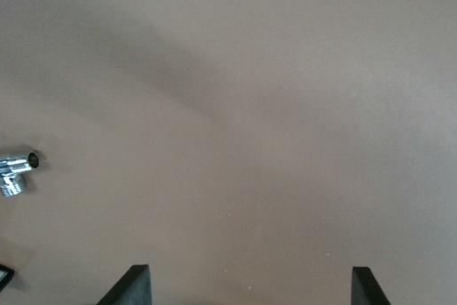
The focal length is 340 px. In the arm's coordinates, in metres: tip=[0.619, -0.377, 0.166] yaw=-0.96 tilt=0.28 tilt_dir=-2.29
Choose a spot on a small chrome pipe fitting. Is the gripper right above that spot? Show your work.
Small chrome pipe fitting: pixel (6, 169)
Going straight down, the gripper lands at: (248, 159)
Offset right in the image ≈ -0.211 m
Offset up in the image ≈ 0.006 m, after correcting for the viewing angle (in raw pixels, the point is below the landing spot)
Image right, in the arm's axes = (cos(yaw), sin(yaw)) = (cos(-0.96), sin(-0.96)) = (0.574, -0.819)
Image up, in the arm's axes = (-sin(yaw), cos(yaw)) = (0.819, 0.574)
Move = offset right × image right + offset up × image up = -0.211 × (0.574, -0.819) + 0.006 × (0.819, 0.574) = (-0.116, 0.176) m
New position = tip + move = (0.619, -0.377) + (-0.116, 0.176) = (0.503, -0.201) m
Length of the move = √((-0.116)² + 0.176²) = 0.211 m
Lined up (within 0.02 m)? 0.211 ≥ 0.02, so no
